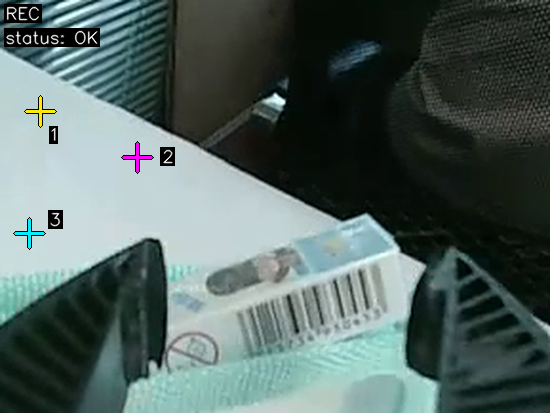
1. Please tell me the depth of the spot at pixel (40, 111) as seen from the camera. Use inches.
22.9
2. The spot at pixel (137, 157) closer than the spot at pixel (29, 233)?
No
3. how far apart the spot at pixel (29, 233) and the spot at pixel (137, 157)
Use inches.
4.1
